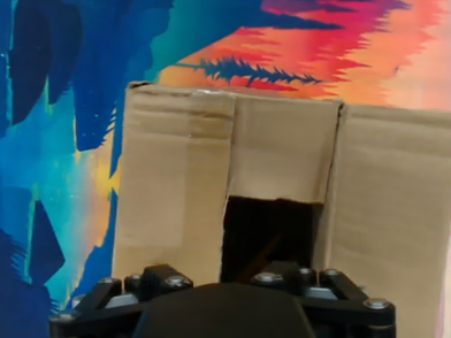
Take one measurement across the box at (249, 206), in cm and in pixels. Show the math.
Actual size ≈ 14.7 cm
Opposite edges: (120, 194), (448, 226)
Size in pixels = √((448 − 120)² + (226 − 194)²) = 330 px
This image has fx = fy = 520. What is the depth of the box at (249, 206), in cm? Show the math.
Depth = focal length × actual size / size in pixels = 520 × 14.7 / 330 = 23.2 cm
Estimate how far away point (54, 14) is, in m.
0.394
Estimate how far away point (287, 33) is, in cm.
39.2
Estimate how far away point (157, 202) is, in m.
0.234
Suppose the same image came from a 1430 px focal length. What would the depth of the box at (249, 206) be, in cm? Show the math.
Depth = focal length × actual size / size in pixels = 1430 × 14.7 / 330 = 63.7 cm
